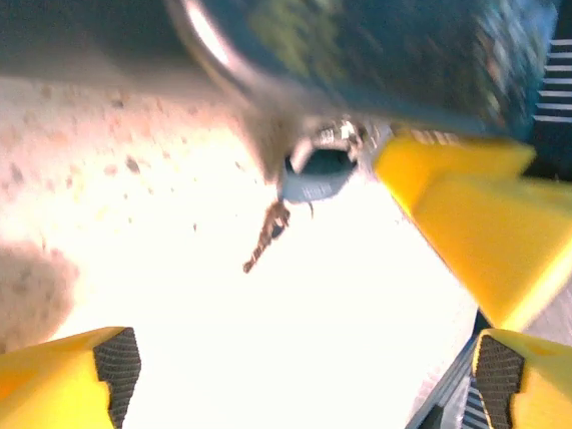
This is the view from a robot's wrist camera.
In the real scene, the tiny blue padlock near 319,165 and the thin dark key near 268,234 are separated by 35 mm, point to point.
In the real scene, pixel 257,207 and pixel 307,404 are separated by 124 mm, point to point.
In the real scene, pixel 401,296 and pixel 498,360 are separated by 218 mm, point to point.
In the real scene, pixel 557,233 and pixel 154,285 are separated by 106 mm, point to point.
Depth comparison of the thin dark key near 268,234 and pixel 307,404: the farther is pixel 307,404.
